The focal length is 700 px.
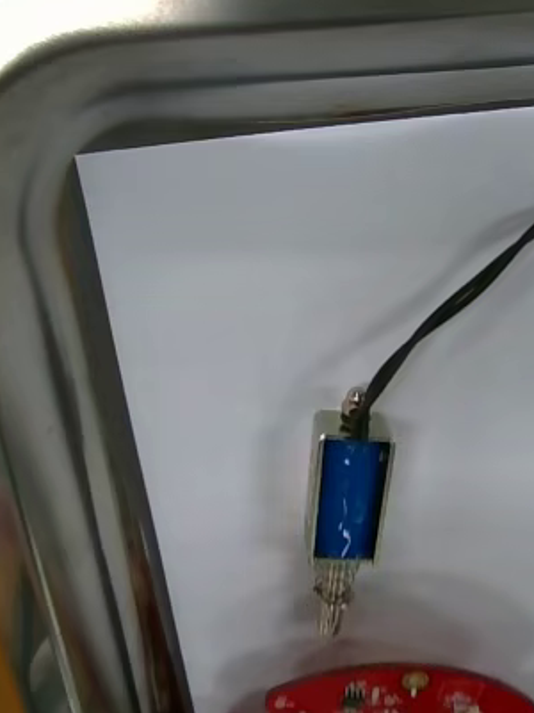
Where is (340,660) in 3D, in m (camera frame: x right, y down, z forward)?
(0.018, 0.075, 0.165)

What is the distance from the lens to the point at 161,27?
100mm

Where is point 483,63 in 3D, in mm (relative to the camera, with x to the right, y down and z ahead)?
(35, -47, 115)

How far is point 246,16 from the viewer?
10.0 cm

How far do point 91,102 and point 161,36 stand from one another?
0.02 m

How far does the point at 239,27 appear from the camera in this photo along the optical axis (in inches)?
3.95

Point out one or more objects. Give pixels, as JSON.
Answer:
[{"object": "black cable", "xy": [470, 287]}]

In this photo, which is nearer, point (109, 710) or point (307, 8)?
point (307, 8)

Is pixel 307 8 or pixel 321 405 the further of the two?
pixel 321 405

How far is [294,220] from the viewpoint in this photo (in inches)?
5.33

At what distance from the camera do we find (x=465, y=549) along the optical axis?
0.517 feet

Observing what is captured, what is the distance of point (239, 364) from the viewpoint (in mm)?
143

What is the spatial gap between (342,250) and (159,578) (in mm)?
83

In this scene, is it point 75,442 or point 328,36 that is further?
point 75,442

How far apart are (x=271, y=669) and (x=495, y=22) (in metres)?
0.14

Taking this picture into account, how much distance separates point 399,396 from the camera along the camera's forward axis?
5.76 inches

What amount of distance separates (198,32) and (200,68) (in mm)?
11

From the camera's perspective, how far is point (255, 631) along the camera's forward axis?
162 millimetres
